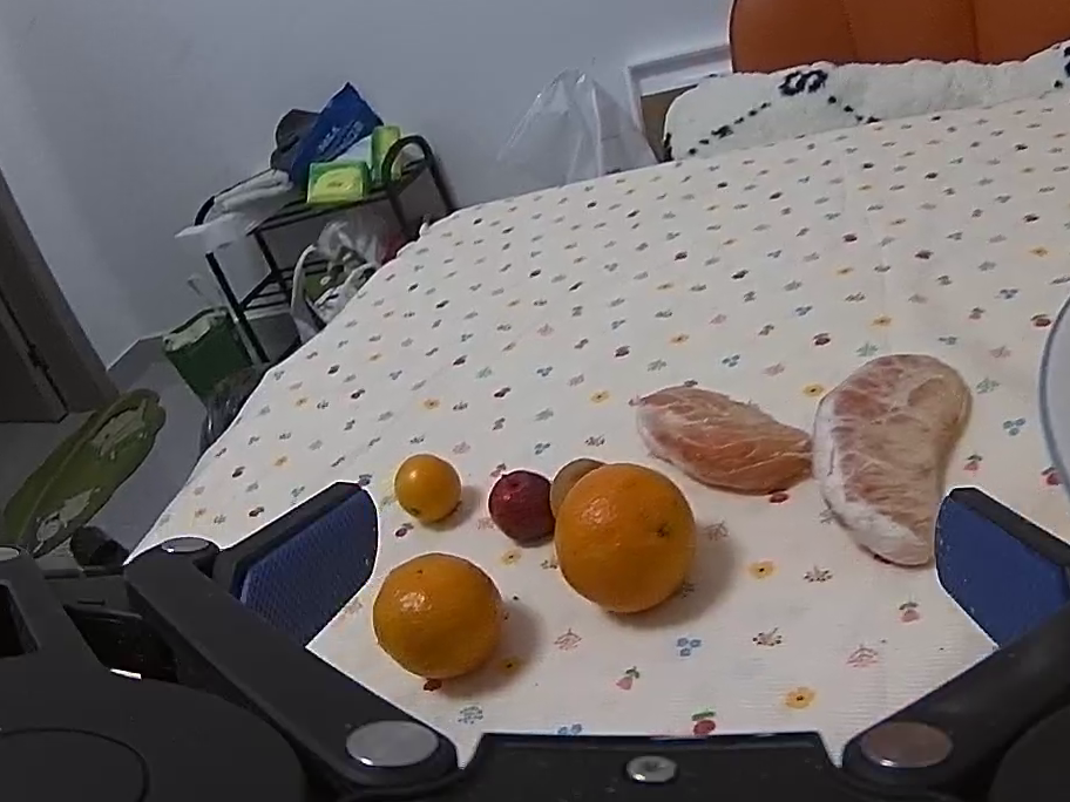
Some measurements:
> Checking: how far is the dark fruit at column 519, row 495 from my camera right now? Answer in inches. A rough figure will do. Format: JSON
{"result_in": 11}
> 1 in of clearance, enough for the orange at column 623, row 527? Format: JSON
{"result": false}
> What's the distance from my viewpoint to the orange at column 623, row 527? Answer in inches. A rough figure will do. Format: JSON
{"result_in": 9}
